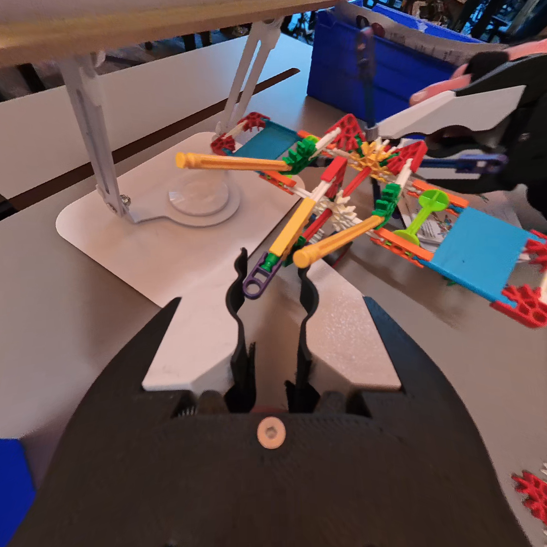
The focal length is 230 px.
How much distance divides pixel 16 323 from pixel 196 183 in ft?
0.619

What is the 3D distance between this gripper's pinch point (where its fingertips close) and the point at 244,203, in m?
0.127

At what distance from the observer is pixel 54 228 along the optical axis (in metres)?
0.208

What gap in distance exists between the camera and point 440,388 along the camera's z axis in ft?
0.201

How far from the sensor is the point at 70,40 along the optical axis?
2.98 inches

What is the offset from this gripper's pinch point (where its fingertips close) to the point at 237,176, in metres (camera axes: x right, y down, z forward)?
(-0.044, -0.102, 0.127)

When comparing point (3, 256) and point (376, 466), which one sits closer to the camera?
point (376, 466)

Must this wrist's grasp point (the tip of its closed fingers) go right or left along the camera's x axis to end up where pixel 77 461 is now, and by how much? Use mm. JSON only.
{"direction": "left", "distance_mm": 41}

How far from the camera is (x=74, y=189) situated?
0.234 metres

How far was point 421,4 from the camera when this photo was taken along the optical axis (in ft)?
4.063

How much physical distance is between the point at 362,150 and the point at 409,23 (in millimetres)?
494

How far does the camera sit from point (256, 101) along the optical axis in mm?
384

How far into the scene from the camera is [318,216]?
15.9 centimetres

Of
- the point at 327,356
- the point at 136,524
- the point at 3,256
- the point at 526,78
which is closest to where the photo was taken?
the point at 136,524

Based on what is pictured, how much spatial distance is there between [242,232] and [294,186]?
0.094 metres

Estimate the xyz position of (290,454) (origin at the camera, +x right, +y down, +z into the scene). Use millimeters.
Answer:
(3, 36, 46)

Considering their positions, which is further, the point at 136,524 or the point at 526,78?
the point at 526,78

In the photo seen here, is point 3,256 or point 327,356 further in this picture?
point 3,256

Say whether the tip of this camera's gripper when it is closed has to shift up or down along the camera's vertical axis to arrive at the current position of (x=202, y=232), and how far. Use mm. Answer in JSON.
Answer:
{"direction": "up", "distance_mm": 26}

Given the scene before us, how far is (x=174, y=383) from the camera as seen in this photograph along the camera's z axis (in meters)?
0.063

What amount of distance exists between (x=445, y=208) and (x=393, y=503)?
16.4cm

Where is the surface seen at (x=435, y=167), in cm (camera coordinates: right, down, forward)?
(13.8, -9.0, 19.6)

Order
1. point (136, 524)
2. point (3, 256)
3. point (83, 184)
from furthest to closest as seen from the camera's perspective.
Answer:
point (83, 184) → point (3, 256) → point (136, 524)

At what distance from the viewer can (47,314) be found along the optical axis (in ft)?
0.564

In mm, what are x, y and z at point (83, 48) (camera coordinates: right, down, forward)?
(-67, -79, 81)

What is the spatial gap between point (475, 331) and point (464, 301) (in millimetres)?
32

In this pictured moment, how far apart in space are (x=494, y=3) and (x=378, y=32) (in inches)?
103.39
